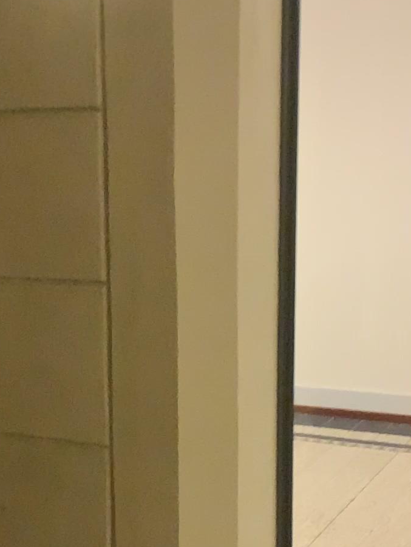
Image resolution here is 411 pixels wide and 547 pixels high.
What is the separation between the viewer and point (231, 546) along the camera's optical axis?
226 cm

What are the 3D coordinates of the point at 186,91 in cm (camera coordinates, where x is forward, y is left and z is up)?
(213, 4, 39)

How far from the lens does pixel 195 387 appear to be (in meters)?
2.19

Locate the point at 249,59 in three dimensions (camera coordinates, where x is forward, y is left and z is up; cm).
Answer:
(228, -10, 49)

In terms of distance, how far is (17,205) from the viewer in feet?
7.53

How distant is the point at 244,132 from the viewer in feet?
7.49

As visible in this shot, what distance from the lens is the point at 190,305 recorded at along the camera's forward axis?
217 centimetres

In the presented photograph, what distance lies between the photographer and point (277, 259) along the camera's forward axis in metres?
2.42

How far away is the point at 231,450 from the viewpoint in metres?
2.25

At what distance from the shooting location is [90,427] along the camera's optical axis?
2.26 metres

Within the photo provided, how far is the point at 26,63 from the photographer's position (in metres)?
2.26
